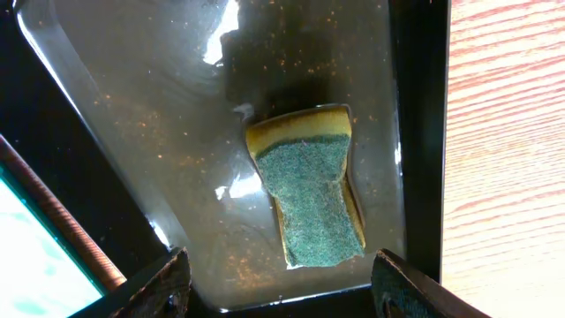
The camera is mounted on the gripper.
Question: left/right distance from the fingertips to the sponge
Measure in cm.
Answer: Laterally, the sponge lies away from the gripper tips by 1.8cm right.

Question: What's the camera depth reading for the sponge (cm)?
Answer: Along the camera's viewing axis, the sponge is 15.8cm out.

